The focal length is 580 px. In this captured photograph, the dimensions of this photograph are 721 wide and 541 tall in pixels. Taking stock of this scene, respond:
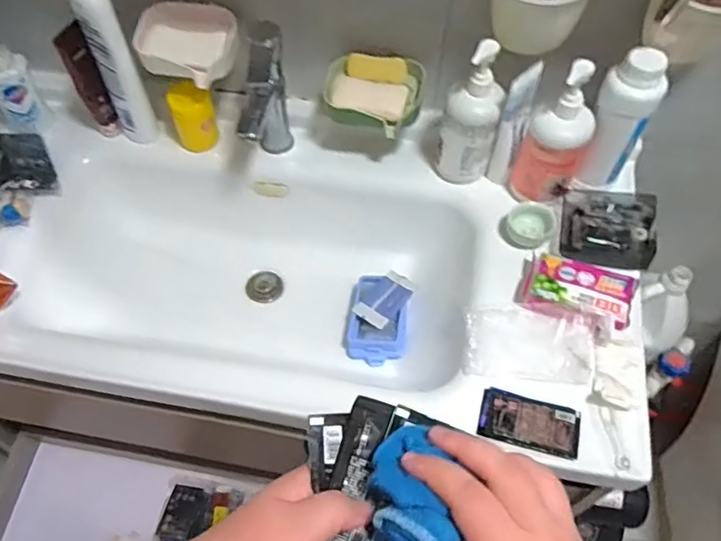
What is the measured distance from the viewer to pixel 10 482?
0.970 metres

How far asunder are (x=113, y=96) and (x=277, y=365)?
47.4cm

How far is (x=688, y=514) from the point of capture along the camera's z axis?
122.5 centimetres

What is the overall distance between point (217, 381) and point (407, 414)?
25.46 inches

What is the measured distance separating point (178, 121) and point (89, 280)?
0.266 metres

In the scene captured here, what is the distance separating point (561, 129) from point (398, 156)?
0.252 metres

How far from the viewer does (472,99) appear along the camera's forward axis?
781mm

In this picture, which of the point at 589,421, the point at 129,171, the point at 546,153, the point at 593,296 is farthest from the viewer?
the point at 129,171

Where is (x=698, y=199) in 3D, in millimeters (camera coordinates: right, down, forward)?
(488, -95, 920)

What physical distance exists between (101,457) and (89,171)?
2.129ft

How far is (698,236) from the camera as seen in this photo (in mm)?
955

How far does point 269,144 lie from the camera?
897 millimetres

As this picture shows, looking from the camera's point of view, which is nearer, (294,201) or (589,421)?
(589,421)

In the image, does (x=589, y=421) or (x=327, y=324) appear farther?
(x=327, y=324)

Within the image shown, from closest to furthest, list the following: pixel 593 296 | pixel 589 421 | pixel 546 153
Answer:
pixel 589 421, pixel 593 296, pixel 546 153

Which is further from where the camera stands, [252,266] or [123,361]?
[252,266]

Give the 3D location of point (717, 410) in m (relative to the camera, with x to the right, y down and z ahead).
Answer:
(0.675, 0.276, 1.144)

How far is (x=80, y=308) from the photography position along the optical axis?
2.618ft

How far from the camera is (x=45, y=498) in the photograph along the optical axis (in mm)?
1047

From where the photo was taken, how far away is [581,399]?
65.4 cm

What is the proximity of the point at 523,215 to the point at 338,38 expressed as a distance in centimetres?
36.4

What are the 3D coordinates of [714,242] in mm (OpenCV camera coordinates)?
(535, -33, 956)

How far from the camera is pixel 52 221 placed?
821 mm
